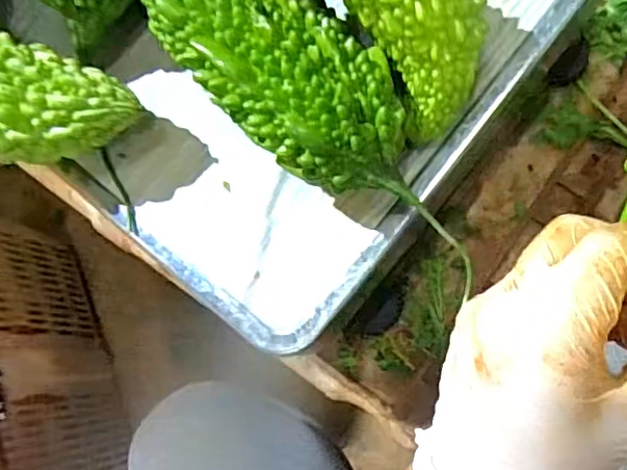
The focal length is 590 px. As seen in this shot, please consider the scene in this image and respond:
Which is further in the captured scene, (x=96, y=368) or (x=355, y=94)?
(x=96, y=368)

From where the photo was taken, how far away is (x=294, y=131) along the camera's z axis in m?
0.27

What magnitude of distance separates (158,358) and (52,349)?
0.13 metres

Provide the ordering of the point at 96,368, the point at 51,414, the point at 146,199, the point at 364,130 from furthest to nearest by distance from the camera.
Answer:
the point at 96,368 > the point at 51,414 > the point at 146,199 > the point at 364,130

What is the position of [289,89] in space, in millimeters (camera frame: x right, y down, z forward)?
(-7, -63, 269)

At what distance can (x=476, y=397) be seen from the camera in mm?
191

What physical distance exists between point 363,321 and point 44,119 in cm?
21.4

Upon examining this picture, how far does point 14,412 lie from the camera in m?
0.65

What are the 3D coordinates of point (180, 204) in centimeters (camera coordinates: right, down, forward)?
(-7.0, -1.7, 36.4)

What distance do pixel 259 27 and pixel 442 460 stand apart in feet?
0.65

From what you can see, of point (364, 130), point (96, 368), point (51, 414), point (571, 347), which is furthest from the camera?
point (96, 368)

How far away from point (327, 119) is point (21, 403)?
1.772 feet

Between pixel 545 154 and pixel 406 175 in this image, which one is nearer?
pixel 406 175

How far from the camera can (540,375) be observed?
0.563ft

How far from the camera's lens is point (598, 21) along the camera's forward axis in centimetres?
38.5

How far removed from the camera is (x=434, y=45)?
0.891ft

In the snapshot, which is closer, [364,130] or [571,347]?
[571,347]

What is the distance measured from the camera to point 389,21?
10.63 inches

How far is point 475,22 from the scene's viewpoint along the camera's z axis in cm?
26.9

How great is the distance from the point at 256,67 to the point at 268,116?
0.87 inches

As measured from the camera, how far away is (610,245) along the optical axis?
175mm

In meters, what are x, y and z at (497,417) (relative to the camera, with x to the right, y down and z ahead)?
(0.061, 0.060, 0.185)

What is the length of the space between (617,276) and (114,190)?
0.29 meters
